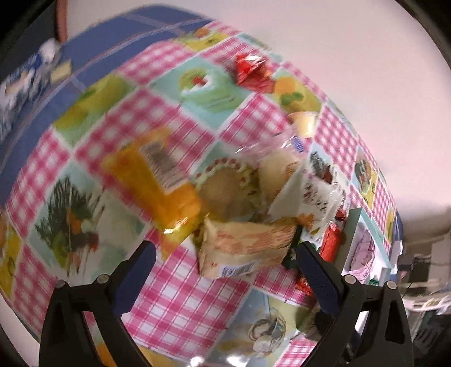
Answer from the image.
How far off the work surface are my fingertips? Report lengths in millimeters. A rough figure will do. I'd estimate 43 mm.
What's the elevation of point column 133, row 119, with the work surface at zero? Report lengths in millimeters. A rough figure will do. It's 0 mm up.
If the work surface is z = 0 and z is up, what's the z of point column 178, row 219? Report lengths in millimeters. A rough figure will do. It's 41 mm up.
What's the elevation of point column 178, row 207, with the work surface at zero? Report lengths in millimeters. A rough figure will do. Its height is 43 mm.
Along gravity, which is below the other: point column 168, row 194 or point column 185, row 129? Point column 185, row 129 is lower.
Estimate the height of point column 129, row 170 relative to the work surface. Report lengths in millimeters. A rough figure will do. It's 39 mm up.
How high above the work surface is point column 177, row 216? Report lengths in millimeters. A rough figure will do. Its height is 42 mm.
